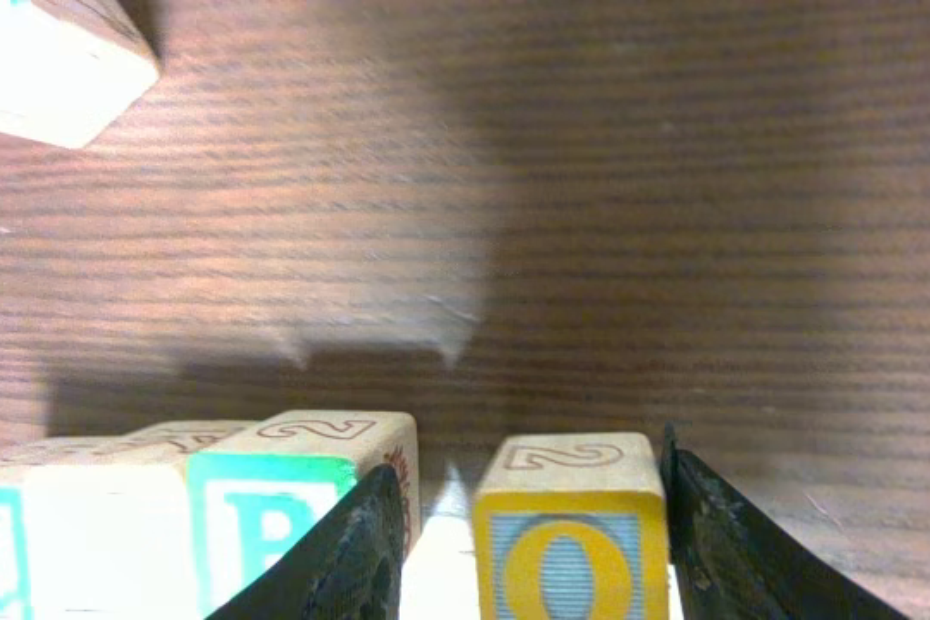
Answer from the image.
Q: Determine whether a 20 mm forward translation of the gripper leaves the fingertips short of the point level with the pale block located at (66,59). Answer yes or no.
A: yes
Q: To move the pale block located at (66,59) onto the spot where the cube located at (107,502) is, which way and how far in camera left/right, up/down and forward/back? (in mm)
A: right: 16, down: 79, back: 12
